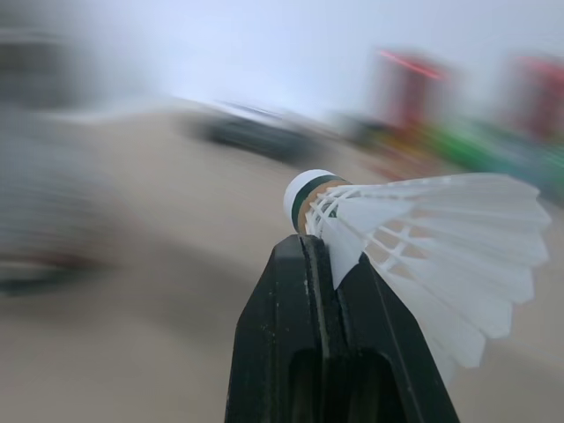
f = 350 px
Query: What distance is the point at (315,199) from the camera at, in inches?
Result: 4
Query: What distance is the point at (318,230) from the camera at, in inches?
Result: 4
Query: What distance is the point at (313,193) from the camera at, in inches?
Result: 4
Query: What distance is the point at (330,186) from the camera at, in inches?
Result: 4
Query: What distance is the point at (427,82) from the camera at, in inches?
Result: 16
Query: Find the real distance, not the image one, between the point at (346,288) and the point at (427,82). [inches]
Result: 16
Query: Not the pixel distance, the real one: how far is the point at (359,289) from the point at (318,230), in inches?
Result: 1
